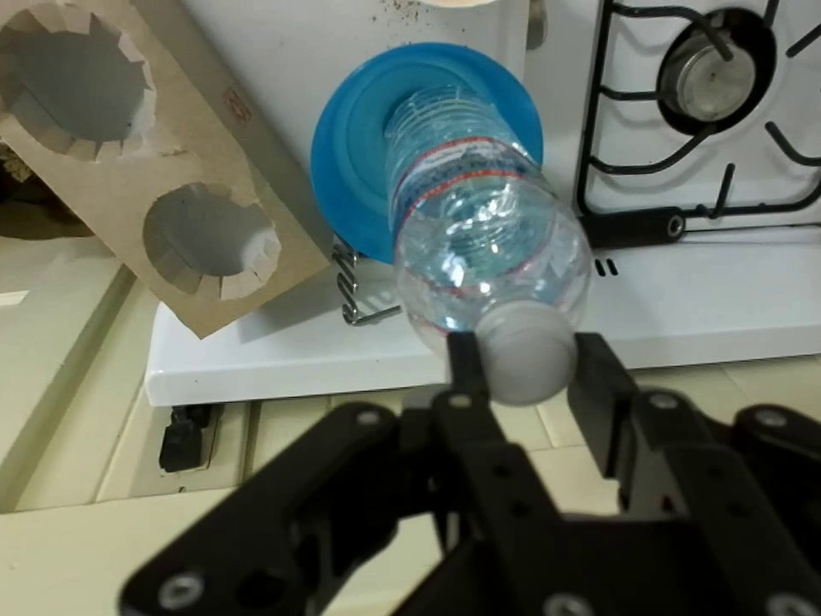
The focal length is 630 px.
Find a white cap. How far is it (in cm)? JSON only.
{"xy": [523, 332], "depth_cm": 15.4}
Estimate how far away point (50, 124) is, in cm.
36.5
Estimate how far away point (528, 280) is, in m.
0.175
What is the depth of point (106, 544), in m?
0.387
